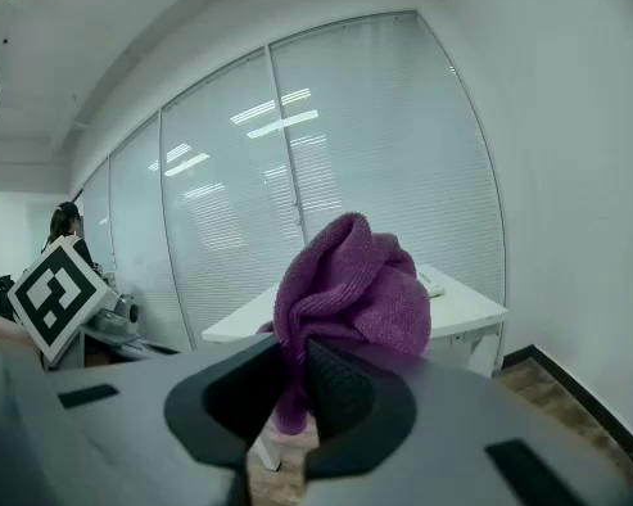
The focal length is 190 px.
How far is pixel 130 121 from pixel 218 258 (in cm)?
196.5

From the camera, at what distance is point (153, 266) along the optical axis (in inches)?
53.17

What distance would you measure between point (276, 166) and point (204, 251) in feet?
2.51

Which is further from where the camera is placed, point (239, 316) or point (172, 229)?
point (172, 229)

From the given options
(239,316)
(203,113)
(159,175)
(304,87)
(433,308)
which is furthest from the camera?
(159,175)

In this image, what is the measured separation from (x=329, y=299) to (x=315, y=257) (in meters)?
0.02

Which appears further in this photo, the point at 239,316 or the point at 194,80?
the point at 194,80

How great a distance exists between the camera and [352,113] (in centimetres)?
92.1

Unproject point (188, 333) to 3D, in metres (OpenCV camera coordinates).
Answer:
(-1.043, 0.698, 1.361)

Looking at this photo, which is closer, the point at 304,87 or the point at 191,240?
the point at 304,87

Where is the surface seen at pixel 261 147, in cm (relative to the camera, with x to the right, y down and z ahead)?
(-32.7, -64.6, 104.0)

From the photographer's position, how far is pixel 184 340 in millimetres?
1388

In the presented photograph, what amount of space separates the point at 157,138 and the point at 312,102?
142.1cm

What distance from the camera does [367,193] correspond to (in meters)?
0.98

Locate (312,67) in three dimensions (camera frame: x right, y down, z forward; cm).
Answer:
(1.2, -115.9, 90.6)

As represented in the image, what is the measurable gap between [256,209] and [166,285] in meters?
1.07

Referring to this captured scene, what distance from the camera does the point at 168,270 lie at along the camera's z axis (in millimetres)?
1309

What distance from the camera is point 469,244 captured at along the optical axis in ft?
2.99

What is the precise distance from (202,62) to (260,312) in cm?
198.2

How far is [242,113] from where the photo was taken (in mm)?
1031

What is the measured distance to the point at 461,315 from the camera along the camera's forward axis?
421 millimetres

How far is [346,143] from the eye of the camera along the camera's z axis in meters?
0.96

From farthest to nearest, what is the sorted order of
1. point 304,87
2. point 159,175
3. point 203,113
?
1. point 159,175
2. point 203,113
3. point 304,87
